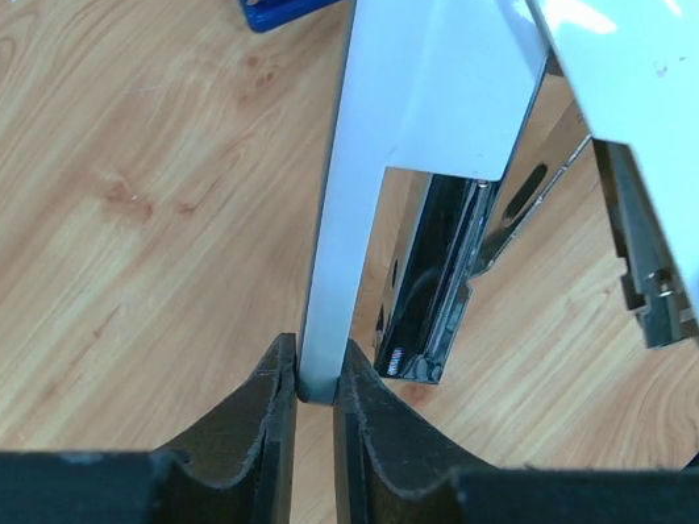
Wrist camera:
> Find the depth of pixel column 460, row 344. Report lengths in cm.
27.1 centimetres.
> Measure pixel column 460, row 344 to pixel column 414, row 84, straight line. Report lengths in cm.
19.7 centimetres.
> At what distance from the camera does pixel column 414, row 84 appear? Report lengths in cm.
9.0 centimetres.
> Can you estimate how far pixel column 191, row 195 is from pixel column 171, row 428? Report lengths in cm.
11.5 centimetres.
